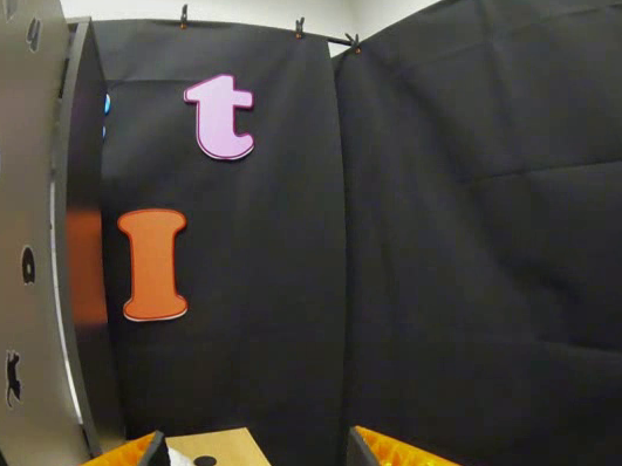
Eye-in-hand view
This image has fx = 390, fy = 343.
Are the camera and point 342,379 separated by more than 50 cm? yes
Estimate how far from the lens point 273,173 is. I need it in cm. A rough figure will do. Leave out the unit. 110
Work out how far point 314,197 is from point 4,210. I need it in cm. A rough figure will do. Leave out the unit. 95
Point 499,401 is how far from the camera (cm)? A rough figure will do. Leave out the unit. 73
